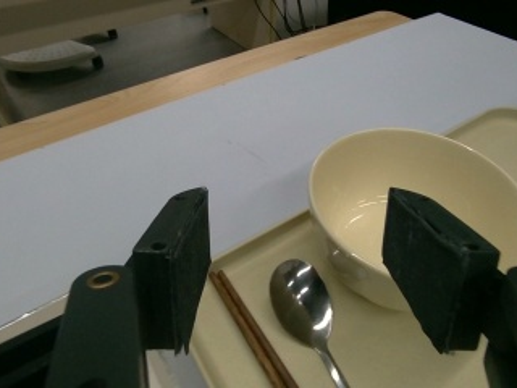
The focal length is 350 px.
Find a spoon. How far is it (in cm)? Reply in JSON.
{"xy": [299, 295], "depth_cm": 20.3}
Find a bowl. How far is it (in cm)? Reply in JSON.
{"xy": [377, 159], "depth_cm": 24.5}
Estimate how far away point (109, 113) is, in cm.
40.7
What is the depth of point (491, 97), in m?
0.386
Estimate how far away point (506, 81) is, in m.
0.409
